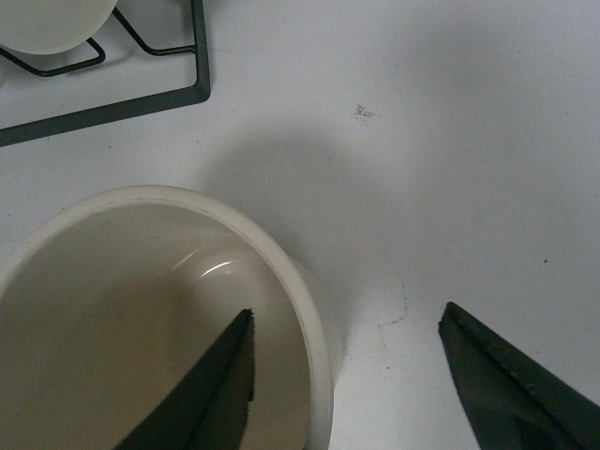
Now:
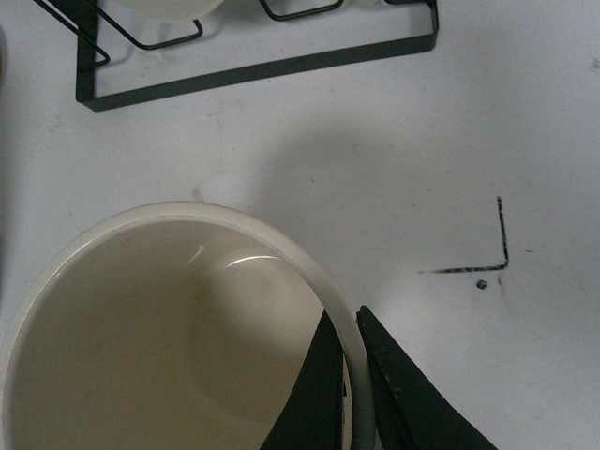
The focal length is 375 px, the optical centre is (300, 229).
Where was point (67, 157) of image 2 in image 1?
out of view
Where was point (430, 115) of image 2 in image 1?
[203, 169]
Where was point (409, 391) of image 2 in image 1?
on the gripper
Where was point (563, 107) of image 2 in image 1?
[327, 156]
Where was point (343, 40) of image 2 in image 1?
[120, 93]
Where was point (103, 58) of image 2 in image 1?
out of view
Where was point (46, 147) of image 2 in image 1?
out of view
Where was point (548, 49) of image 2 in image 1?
[314, 97]
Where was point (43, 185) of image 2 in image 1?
out of view
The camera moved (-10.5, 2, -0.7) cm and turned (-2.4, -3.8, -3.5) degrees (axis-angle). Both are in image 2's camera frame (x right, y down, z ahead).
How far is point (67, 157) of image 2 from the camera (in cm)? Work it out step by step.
Match in image 1: out of view, so can't triangulate
Depth ≈ 25.3 cm
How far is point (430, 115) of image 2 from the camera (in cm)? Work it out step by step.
Match in image 1: (203, 169)
Lens distortion: small
Without the rotation = (203, 169) rotated by (2.4, 3.8, 3.5) degrees = (233, 149)
Parallax in x = 233 - 430 = -197 px
Pixels from centre = 233 - 300 = -67 px
Depth = (focal length · move right - pixels from centre · move ahead) / parallax = (375 · (-10.5) - (-67) · (-0.7)) / (-197) = (-3937.5 - 46.9) / (-197) = -3984.4 / (-197) = 20.2 cm
